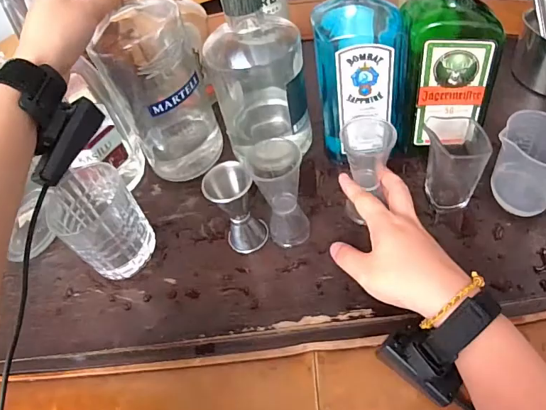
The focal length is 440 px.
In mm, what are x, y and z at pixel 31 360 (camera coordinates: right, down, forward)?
(-272, 152, 407)

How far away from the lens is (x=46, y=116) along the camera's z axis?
27.8 cm

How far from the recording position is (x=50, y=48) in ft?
0.86

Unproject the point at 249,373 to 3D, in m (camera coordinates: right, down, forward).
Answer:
(-0.022, 0.141, 0.350)

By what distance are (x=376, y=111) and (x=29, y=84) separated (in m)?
0.30

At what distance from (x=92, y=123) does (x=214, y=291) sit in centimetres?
19.4

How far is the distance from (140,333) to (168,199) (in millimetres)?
159

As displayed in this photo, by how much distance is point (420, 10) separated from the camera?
37.8 cm

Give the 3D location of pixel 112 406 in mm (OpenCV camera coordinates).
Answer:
(-154, 175, 353)

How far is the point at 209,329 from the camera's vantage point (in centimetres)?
38.5

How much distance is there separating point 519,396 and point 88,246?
0.39 m

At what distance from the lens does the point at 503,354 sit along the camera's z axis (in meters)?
0.25

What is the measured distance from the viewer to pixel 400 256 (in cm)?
30.5

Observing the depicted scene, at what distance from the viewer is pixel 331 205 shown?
46.3 cm

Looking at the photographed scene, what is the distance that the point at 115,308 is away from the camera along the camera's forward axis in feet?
1.38

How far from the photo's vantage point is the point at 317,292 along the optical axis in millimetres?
387
